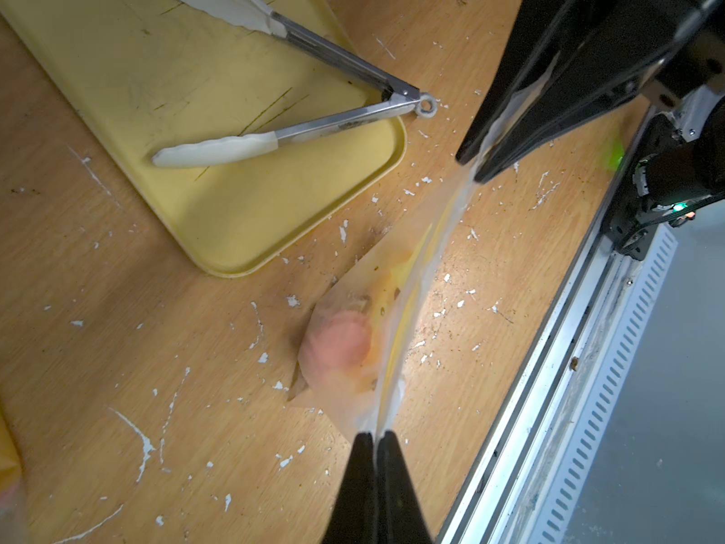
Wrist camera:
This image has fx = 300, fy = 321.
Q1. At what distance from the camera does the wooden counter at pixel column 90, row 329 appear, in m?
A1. About 0.226 m.

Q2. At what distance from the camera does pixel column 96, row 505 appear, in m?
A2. About 0.216 m.

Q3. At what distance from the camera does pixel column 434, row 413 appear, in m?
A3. About 0.295 m.

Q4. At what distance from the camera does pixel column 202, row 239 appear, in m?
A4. About 0.250 m.

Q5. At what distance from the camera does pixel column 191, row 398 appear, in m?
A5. About 0.239 m.

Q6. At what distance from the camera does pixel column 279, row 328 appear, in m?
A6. About 0.262 m.

